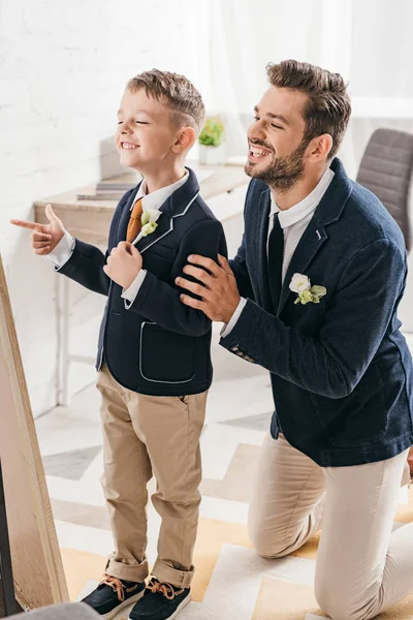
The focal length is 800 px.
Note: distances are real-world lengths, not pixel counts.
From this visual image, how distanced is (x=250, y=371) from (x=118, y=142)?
190 cm

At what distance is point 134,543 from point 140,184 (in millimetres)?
810

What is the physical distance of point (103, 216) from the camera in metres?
2.63

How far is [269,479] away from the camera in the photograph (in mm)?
1953

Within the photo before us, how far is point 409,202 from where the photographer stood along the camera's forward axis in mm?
3066

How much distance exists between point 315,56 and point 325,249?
2.40 m

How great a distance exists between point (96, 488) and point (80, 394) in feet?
2.56

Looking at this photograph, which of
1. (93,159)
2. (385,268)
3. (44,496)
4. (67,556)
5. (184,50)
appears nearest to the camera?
(44,496)

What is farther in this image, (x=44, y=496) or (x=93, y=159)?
(x=93, y=159)

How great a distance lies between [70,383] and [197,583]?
1.29 meters

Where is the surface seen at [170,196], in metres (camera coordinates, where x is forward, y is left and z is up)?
(1.62, 0.07, 0.23)

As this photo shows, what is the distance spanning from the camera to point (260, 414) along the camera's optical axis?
2941 millimetres

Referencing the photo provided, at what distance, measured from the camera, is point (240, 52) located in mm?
3865

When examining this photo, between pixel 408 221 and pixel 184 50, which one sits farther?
pixel 184 50

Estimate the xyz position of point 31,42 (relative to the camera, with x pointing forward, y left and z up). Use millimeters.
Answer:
(2514, 553, 844)

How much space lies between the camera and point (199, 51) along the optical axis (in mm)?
3871

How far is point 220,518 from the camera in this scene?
2.23 metres

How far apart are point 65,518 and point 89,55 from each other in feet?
5.33

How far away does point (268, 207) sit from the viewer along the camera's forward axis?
1.75 meters

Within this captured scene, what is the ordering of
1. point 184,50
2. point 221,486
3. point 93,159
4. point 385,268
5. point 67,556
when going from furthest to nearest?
point 184,50, point 93,159, point 221,486, point 67,556, point 385,268

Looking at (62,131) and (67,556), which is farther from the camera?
(62,131)

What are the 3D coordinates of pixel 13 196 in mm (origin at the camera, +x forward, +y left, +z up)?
(2547, 617, 362)

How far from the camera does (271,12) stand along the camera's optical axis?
12.4 feet
